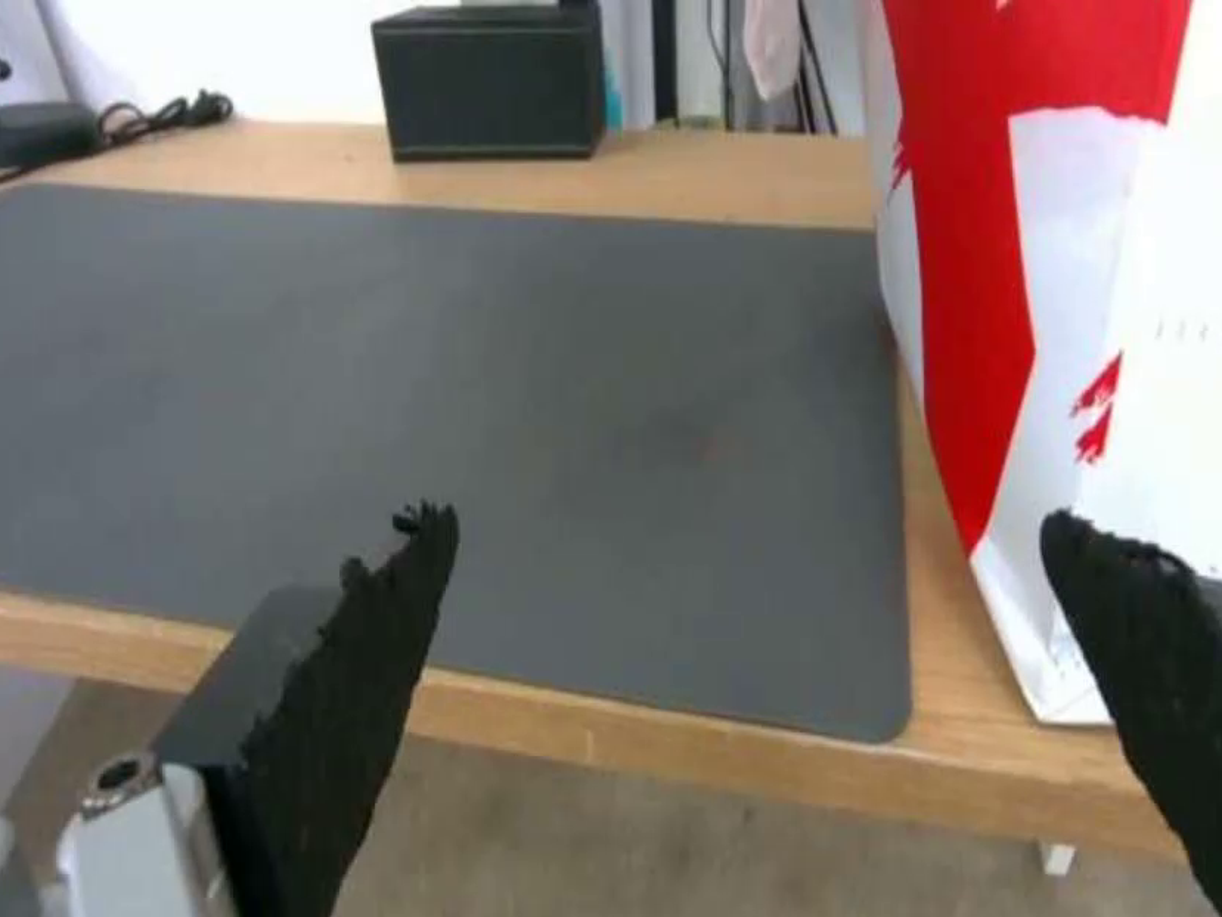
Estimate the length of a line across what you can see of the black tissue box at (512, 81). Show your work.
True size ≈ 21.7 cm
Edge pixels: (382, 87), (603, 78)
Apparent size = sqrt((603 - 382)^2 + (87 - 78)^2) = 221 px
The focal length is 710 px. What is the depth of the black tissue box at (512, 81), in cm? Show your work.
Depth = focal length * true size / apparent size = 710 * 21.7 / 221 = 69.7 cm
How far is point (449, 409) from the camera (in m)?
0.383
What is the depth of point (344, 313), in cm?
46.5
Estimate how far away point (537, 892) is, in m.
1.041
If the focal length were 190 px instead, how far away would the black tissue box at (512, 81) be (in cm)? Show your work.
Depth = focal length * true size / apparent size = 190 * 21.7 / 221 = 18.7 cm
